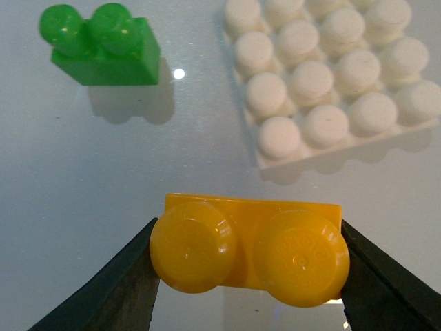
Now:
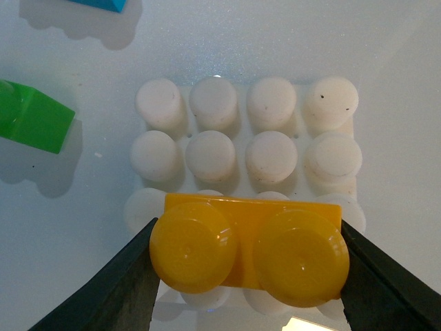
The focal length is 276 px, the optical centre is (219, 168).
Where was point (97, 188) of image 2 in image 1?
[200, 104]
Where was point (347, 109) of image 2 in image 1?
out of view
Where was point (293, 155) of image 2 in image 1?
[361, 20]
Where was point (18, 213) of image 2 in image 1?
[137, 143]
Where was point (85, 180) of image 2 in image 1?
[187, 100]
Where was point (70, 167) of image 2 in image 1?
[170, 94]
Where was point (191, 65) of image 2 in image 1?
out of view
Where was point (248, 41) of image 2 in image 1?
out of view
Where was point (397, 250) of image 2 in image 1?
out of view
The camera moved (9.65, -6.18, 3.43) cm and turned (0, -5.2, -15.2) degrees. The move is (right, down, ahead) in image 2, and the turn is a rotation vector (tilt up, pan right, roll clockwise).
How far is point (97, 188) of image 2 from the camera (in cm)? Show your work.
Same point in image 1: (200, 104)
Lens distortion: small
Without the rotation = (200, 104) rotated by (0, 5.2, 15.2) degrees = (242, 105)
Parallax in x = 242 - 97 = 145 px
Pixels from centre = 242 - 219 = 23 px
Depth = (focal length · move right - pixels from centre · move ahead) / parallax = (276 · 9.65 - 23 · 3.43) / 145 = (2663.4 - 78.89) / 145 = 2584.51 / 145 = 17.8 cm
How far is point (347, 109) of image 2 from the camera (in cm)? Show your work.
Same point in image 1: out of view, so can't triangulate
Depth ≈ 13.8 cm
